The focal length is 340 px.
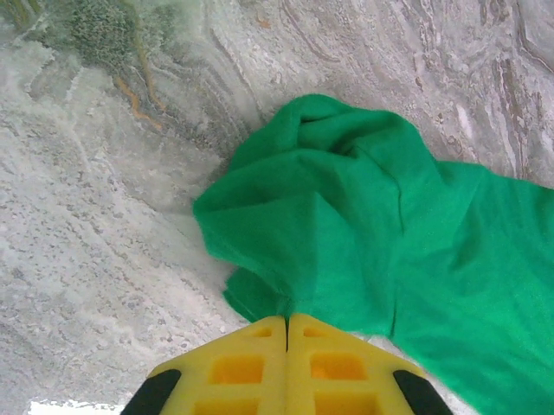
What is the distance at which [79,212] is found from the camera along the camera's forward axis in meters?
0.144

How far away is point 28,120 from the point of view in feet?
0.438

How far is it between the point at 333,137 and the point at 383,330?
0.147 meters

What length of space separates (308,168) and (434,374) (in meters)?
0.227

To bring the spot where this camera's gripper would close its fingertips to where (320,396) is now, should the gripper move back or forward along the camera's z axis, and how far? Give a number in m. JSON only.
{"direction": "back", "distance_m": 0.036}

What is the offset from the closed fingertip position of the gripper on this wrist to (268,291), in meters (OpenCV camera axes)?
(-0.008, 0.008, 0.080)

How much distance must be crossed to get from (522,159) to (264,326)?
1.188 feet

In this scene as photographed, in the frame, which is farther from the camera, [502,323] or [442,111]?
[502,323]

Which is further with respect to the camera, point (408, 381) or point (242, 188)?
point (242, 188)

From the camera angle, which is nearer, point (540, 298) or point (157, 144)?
point (157, 144)

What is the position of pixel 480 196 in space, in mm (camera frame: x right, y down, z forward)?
(177, -10, 299)

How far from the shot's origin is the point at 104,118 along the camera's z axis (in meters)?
0.147

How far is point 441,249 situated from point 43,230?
0.268 metres

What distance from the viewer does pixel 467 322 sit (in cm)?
28.8

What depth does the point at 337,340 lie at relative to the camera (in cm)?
7.5

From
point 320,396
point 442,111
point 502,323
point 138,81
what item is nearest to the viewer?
point 320,396

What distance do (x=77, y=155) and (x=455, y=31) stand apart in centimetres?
29.1

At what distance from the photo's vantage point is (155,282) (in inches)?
6.32

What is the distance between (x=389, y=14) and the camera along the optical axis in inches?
9.28

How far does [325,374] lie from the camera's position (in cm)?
7.2

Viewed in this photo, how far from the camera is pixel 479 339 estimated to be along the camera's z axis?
0.977 ft

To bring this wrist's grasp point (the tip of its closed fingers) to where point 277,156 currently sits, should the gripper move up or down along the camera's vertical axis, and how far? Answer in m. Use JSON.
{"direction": "up", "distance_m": 0.063}

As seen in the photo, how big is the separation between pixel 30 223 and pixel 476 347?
341mm

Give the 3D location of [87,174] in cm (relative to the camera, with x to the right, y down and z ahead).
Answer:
(-8.3, -1.5, 14.5)

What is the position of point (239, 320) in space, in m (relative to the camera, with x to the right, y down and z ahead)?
(-0.023, 0.061, 0.183)

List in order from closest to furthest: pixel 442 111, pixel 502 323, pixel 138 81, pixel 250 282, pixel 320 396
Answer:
pixel 320 396 → pixel 138 81 → pixel 250 282 → pixel 442 111 → pixel 502 323

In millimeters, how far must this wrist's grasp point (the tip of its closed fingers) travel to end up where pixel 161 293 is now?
91
